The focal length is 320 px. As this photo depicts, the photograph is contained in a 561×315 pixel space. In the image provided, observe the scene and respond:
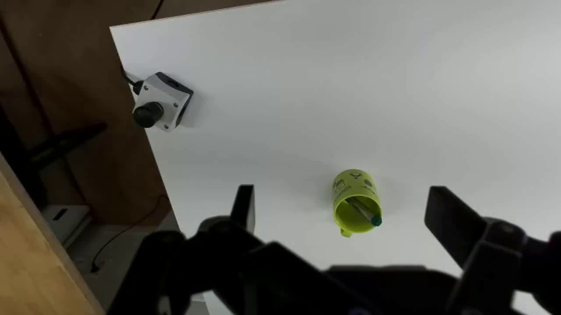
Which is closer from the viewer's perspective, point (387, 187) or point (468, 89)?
point (468, 89)

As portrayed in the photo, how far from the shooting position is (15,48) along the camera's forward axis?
61.98 inches

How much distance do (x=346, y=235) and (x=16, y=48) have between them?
1.84 m

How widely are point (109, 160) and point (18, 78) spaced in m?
0.59

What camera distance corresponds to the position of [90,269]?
1807 millimetres

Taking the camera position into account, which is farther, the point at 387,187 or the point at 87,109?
the point at 87,109

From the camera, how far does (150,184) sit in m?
1.87

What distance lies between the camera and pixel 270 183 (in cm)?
68.0

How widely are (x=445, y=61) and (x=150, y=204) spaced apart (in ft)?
5.96

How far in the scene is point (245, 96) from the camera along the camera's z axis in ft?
1.96

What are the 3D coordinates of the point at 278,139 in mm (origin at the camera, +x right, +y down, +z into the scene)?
(-8, -39, 631)

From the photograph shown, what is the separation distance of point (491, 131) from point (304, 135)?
33.8 centimetres

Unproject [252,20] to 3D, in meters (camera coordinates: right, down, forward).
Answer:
(-0.050, -0.232, 0.536)

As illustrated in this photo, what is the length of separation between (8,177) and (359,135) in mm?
823

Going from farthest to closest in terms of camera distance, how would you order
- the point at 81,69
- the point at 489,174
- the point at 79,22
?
the point at 81,69, the point at 79,22, the point at 489,174

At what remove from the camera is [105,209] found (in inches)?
78.77

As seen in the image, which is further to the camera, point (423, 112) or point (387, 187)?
point (387, 187)

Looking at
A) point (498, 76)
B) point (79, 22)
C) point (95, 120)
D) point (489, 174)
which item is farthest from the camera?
point (95, 120)

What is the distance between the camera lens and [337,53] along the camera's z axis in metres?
0.55

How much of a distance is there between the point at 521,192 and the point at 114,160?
185.2cm

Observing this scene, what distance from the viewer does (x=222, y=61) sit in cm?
57.4

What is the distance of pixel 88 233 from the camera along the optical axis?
203.4 cm

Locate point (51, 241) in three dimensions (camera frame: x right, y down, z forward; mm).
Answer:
(-619, 222, 862)
